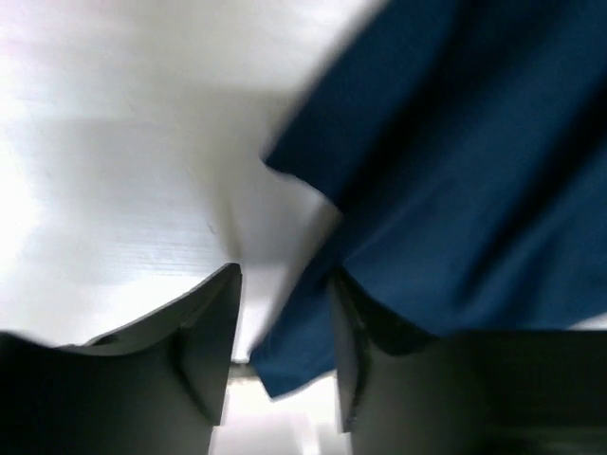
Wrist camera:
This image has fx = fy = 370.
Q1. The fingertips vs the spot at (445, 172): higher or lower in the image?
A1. lower

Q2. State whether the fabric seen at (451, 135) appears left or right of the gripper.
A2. right

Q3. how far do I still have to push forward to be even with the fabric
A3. 0.2 inches

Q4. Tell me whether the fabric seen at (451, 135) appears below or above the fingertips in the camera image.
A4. above

